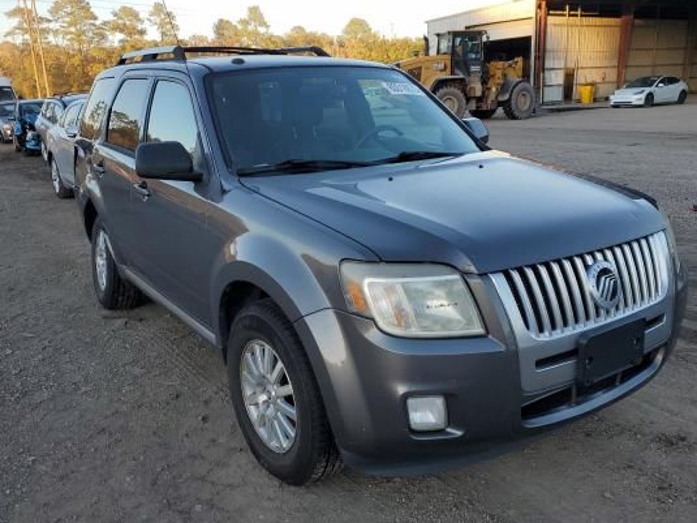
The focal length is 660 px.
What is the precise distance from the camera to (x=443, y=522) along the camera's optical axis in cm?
266

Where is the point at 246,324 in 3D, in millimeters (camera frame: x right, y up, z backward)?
(-446, -275, -2881)

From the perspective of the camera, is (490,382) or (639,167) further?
(639,167)

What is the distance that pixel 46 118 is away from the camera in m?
14.3

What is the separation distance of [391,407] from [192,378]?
2106mm

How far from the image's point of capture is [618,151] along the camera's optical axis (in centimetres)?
1431

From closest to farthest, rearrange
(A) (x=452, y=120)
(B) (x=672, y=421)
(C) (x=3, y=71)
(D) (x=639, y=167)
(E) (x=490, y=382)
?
(E) (x=490, y=382) → (B) (x=672, y=421) → (A) (x=452, y=120) → (D) (x=639, y=167) → (C) (x=3, y=71)

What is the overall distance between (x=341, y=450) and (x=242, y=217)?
1.12 meters

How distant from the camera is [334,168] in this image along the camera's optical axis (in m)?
3.34

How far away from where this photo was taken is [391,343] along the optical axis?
2.28 metres

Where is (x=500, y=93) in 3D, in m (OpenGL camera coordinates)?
(6.12, 6.75, -26.61)

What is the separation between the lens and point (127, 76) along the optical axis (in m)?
4.61

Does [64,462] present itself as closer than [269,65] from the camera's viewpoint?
Yes

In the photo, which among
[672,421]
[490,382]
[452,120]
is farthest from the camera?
[452,120]

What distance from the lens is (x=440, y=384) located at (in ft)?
7.45

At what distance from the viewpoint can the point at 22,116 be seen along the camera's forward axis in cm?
1970

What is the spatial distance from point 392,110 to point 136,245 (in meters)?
1.89

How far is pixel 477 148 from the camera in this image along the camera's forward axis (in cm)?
401

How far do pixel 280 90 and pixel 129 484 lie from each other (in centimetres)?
218

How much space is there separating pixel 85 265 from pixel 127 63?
2668mm

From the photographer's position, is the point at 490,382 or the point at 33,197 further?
the point at 33,197

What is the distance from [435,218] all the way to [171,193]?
67.5 inches

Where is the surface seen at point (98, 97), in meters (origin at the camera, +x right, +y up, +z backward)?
(-1.98, 1.30, -5.23)
